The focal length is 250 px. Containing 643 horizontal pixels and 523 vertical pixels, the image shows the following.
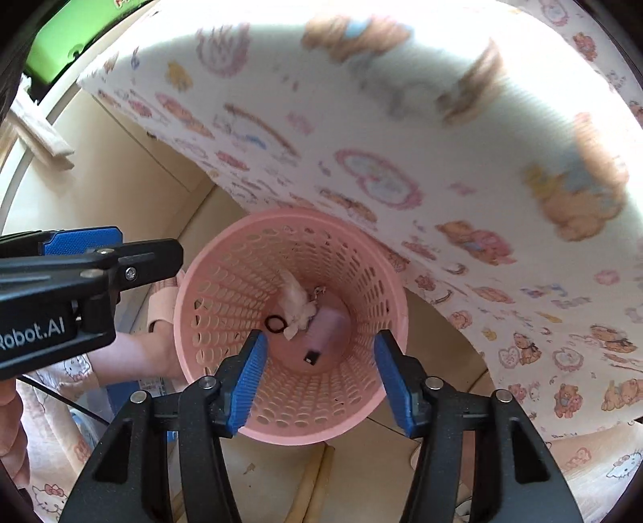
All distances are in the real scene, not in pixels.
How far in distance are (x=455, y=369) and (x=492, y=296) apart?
0.332 meters

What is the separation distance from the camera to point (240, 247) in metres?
0.279

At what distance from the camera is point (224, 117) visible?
8.7cm

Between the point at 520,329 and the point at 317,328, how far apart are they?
32.6 centimetres

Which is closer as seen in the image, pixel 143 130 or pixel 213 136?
pixel 213 136

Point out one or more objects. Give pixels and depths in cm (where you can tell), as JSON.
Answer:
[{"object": "pink packet", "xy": [326, 328], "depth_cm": 42.6}, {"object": "crumpled tissue", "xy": [295, 304], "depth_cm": 42.7}, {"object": "small black ring", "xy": [275, 323]}, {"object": "basket", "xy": [193, 318], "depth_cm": 25.7}]

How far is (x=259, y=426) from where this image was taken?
8.38 inches

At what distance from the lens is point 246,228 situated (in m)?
0.256

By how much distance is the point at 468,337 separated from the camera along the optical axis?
0.761 ft

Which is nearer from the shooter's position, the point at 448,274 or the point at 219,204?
the point at 448,274

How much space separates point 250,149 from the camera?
0.118m

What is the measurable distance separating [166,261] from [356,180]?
0.293 ft

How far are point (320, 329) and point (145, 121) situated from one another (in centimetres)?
39.4

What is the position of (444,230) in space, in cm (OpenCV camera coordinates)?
(5.0, -1.6, 8.9)

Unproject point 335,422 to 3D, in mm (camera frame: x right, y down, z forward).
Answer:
(14, 146, 206)

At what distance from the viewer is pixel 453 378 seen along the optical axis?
383mm

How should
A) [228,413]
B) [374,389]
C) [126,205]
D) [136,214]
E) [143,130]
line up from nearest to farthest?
[228,413] → [374,389] → [143,130] → [126,205] → [136,214]

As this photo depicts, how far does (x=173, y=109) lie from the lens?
96mm
